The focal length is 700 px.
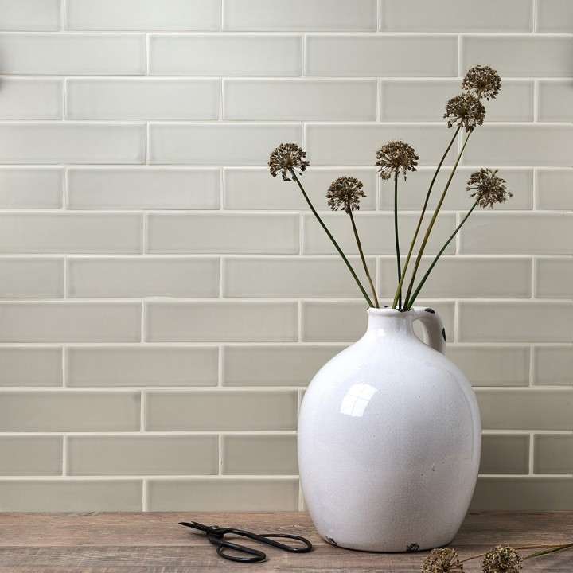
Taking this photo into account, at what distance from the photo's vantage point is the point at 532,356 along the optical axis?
1.26 meters

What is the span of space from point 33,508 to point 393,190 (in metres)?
0.87

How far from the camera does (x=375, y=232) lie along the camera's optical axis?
1.26 meters

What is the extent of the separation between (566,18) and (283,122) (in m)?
0.54

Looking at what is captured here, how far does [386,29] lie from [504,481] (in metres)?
0.85

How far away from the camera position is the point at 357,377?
98 centimetres

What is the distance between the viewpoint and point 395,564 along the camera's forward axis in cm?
96

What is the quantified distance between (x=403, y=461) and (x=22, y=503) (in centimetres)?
72

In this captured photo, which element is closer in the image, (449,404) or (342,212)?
(449,404)

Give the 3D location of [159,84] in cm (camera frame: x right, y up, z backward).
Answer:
(-23, 36, -126)

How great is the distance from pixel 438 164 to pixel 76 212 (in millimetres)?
660

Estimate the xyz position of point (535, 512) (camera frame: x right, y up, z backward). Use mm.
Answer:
(448, -405, -1249)

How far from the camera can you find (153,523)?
46.1 inches

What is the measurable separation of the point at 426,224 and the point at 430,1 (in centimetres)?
40

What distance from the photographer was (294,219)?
1259mm

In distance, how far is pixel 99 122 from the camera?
1.26 metres

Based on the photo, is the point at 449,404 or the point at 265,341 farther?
the point at 265,341

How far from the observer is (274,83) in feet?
4.12

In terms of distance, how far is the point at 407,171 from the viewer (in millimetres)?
1245

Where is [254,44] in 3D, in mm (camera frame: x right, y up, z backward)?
(-58, 435, -1254)

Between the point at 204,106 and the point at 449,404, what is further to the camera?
the point at 204,106
